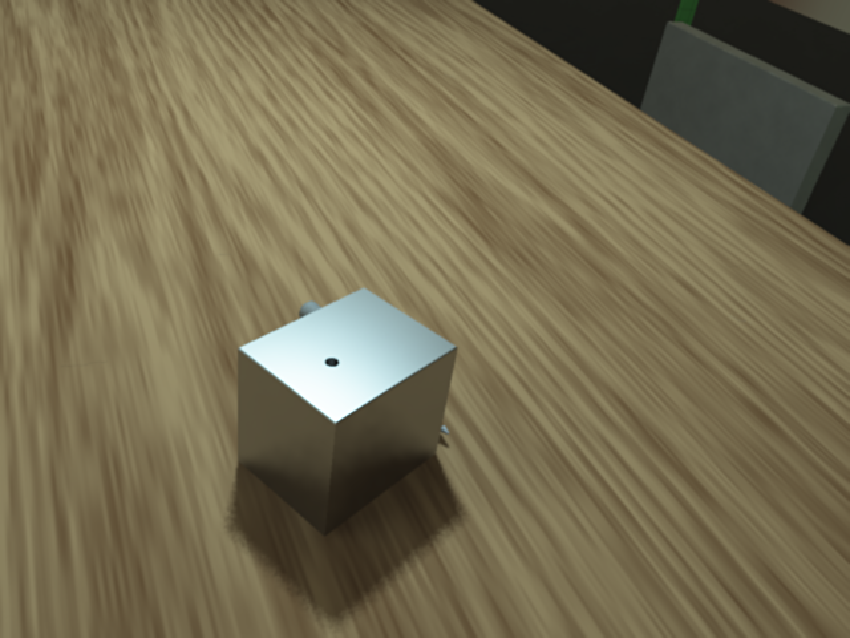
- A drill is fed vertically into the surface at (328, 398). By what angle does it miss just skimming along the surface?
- 90°
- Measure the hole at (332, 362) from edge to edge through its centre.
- 0.005 meters
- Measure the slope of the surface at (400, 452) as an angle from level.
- 90°
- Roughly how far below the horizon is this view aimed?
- 35°
